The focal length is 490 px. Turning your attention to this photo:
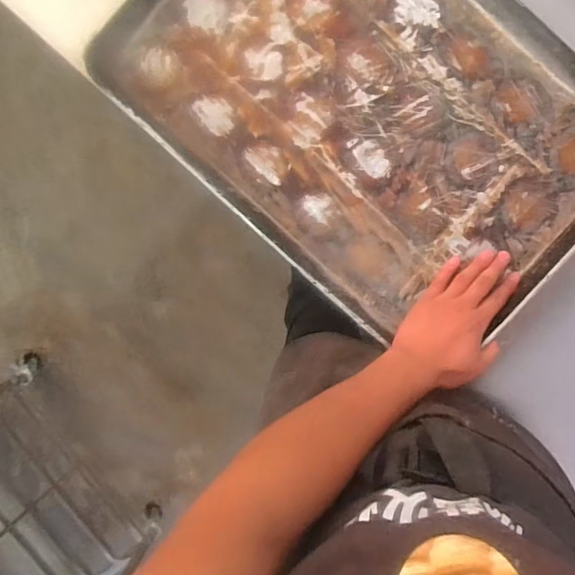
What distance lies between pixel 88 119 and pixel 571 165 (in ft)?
4.324

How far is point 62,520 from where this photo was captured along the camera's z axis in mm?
1579

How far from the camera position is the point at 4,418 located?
5.113 feet

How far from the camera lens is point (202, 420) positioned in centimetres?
158.7

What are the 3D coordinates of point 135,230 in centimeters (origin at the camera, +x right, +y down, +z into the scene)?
(-44.6, -18.0, 151.8)

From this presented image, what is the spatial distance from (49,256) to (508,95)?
4.727 feet

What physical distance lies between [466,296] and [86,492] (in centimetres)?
145.7

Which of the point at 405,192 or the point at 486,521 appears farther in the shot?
the point at 405,192

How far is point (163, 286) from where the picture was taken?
154.5cm

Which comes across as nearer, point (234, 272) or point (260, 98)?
point (260, 98)

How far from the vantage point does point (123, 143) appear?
1441mm

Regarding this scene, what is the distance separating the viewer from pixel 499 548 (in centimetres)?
31.9

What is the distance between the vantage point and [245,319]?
1554mm

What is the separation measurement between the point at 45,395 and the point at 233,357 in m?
0.553

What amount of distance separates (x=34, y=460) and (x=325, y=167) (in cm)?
142.2

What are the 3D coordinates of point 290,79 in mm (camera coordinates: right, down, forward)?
(5, -267, 604)

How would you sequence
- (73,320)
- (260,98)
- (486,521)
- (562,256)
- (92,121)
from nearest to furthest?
(486,521)
(562,256)
(260,98)
(92,121)
(73,320)

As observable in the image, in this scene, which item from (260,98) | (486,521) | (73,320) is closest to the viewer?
(486,521)

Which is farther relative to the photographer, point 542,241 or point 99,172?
point 99,172

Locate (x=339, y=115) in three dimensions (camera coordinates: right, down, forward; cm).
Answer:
(6.7, -22.2, 60.5)

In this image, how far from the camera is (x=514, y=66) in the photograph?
563mm

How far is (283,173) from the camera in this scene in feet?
2.061

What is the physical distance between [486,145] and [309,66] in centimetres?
24.8
